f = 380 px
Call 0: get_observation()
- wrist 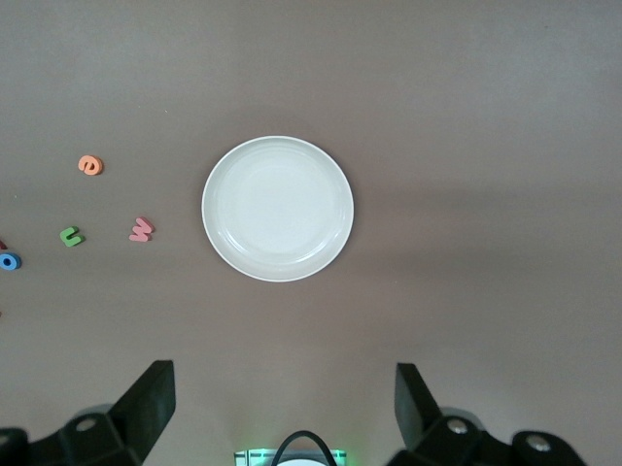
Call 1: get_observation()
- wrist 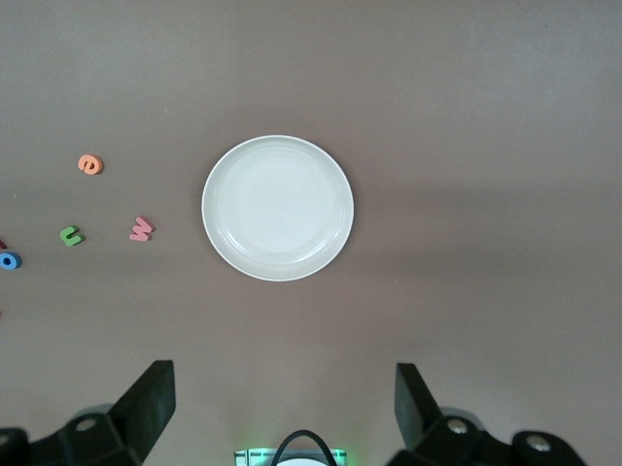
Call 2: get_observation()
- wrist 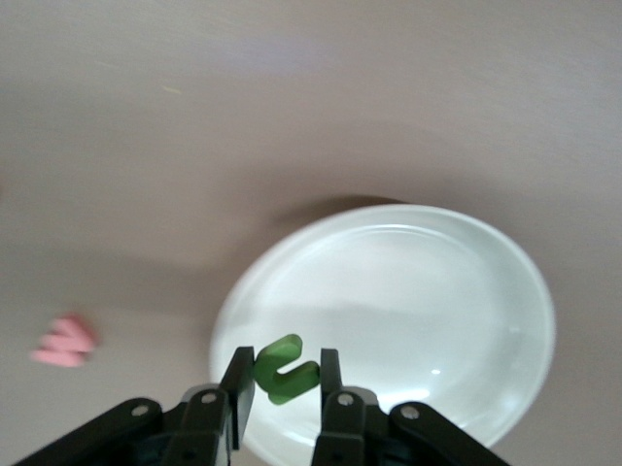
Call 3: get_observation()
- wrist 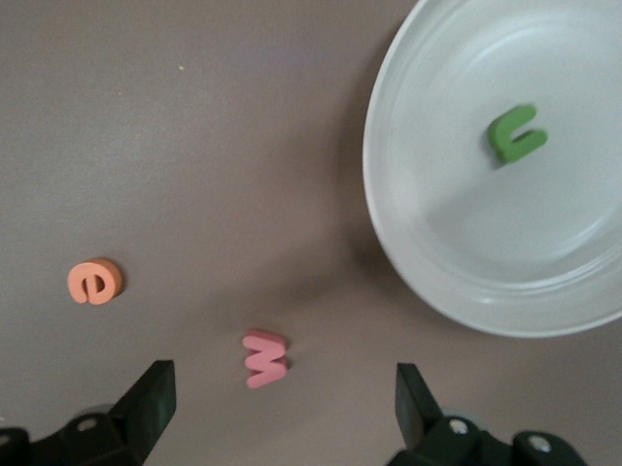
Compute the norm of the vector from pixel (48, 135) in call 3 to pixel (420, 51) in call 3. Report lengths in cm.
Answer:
19.1 cm
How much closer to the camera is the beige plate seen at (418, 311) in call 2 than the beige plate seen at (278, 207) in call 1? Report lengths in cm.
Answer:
27.9 cm
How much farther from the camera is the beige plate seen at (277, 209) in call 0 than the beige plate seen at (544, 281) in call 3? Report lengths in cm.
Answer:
29.9 cm
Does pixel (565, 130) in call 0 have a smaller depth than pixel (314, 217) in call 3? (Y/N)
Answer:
N
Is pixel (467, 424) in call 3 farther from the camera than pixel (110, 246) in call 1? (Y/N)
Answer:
N
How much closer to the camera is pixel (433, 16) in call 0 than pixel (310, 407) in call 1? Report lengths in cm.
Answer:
18.1 cm
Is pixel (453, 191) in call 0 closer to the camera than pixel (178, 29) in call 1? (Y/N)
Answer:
N
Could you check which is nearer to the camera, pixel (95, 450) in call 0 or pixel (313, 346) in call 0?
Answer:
pixel (95, 450) in call 0
